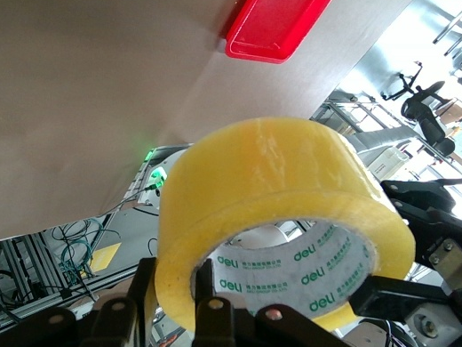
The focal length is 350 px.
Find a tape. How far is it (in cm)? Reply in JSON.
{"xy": [259, 172], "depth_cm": 11.8}
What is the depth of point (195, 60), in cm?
74.2
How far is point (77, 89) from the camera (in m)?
0.611
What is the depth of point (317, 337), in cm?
9.7
